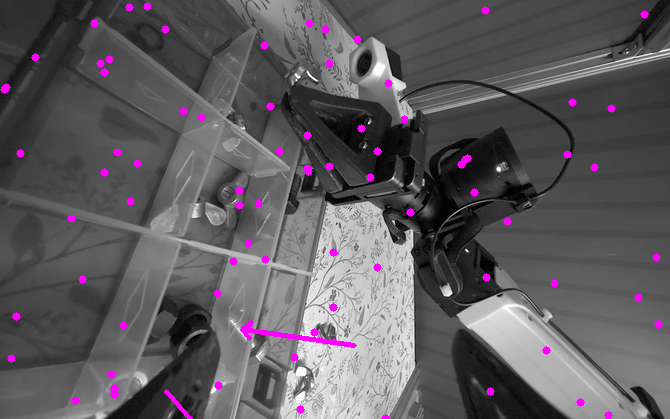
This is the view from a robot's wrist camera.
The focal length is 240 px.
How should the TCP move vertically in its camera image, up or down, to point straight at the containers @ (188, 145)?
up

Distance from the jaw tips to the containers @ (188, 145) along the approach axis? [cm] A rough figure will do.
about 10 cm

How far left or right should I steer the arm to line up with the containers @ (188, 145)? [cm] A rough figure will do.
left 10 cm

